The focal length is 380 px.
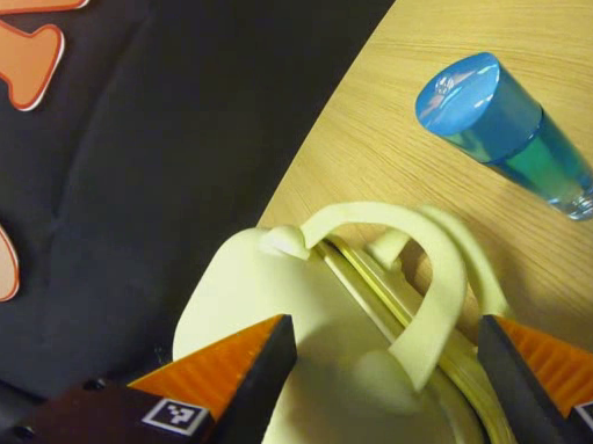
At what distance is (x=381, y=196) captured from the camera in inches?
14.02

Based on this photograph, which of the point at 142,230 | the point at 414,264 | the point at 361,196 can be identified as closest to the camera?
the point at 414,264

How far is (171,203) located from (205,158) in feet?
0.31

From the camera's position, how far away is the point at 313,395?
146 mm

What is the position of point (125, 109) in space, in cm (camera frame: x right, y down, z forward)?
(-23.1, -15.2, 43.1)

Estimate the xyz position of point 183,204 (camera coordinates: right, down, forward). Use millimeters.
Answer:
(-171, -24, 545)

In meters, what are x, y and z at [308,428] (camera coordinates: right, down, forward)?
(-0.001, 0.098, 0.134)

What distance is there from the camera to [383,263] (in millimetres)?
248

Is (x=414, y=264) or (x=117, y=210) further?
(x=117, y=210)

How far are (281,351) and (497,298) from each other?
0.11 metres

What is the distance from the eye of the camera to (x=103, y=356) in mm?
650

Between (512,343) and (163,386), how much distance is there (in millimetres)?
119

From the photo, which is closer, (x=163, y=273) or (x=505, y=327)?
(x=505, y=327)

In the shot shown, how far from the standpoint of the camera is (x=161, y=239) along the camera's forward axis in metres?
0.57

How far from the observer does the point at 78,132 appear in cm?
42.2

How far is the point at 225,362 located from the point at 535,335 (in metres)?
0.11

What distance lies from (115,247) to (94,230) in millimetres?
48

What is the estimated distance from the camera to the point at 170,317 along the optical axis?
654mm

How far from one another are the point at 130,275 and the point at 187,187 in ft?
0.68

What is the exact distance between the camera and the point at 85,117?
0.41 m

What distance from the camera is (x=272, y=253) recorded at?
9.44 inches

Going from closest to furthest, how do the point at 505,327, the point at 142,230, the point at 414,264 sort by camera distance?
the point at 505,327, the point at 414,264, the point at 142,230
